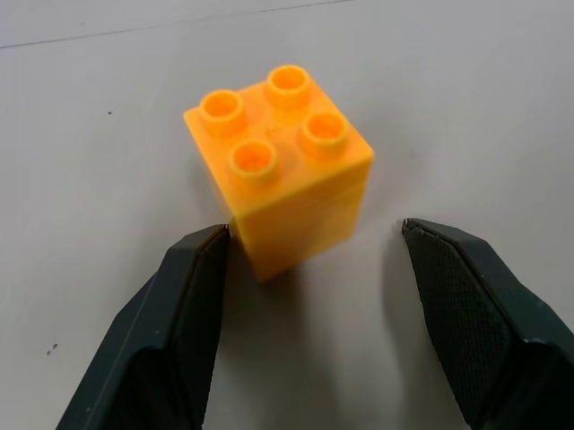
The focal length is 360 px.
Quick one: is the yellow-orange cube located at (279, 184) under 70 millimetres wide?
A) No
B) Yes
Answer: B
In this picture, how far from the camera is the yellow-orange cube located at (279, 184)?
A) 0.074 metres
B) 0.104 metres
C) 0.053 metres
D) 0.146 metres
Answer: A
